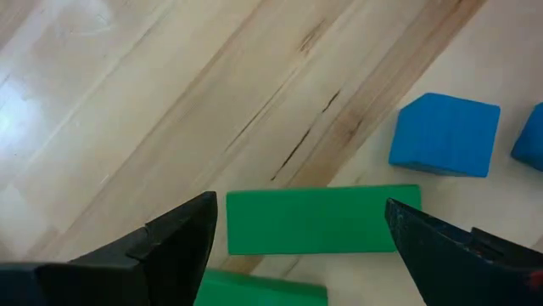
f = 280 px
Q1. An arm moving in from the image's left side grabs the first object it reaches horizontally. Which is it, the blue block at [447, 124] or the green block at [310, 220]?
A1. The green block.

Q2. Should an alarm that triggers when the blue block at [447, 124] is left of the gripper in the camera view stay silent?
A2. Yes.

Q3. If the robot must leave behind whichever item appears nearer the bottom of the photo, which of the green block at [310, 220] or the blue block at [447, 124] does it take?
A3. The blue block.

Q4. If the robot must leave behind whichever item appears nearer the bottom of the photo, which of the blue block at [447, 124] or the green block at [310, 220] does it take?
A4. The blue block.

